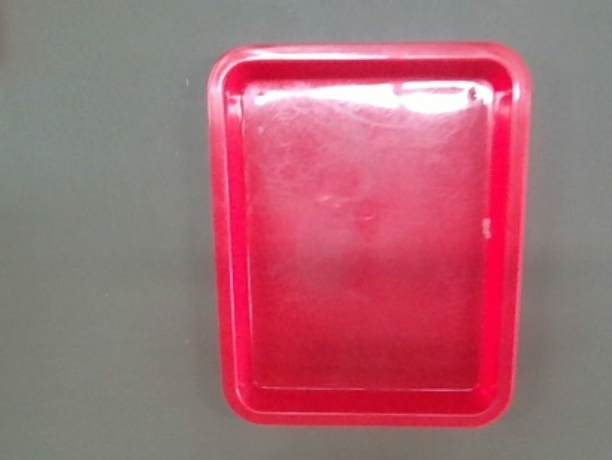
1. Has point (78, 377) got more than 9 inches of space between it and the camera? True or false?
True
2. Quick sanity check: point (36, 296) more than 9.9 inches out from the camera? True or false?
True
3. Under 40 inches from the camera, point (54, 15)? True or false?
True
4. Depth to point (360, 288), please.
20.8 inches
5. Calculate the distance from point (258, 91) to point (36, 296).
11.4 inches
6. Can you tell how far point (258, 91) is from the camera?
20.4 inches
